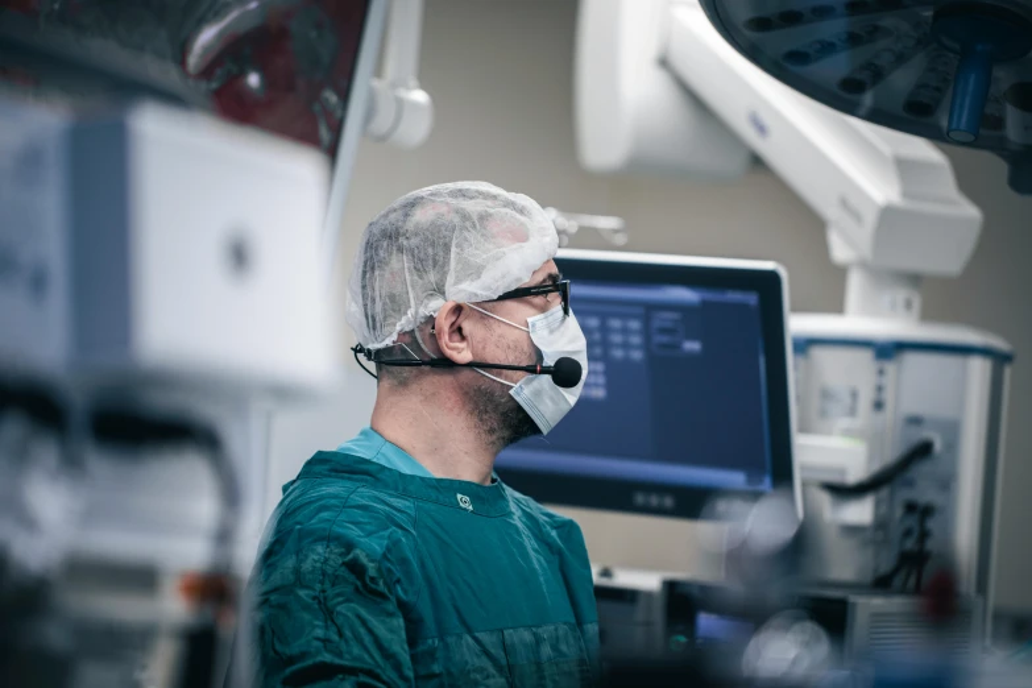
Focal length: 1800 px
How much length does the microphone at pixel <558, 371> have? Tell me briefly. It's about 0.23 m long.
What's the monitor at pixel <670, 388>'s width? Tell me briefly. It's about 0.39 m across.
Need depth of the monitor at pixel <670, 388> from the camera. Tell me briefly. Close to 2.19 m.
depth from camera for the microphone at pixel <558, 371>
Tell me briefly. Estimated at 1.79 m.
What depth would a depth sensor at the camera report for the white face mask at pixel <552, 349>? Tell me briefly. Somewhere near 1.80 m.
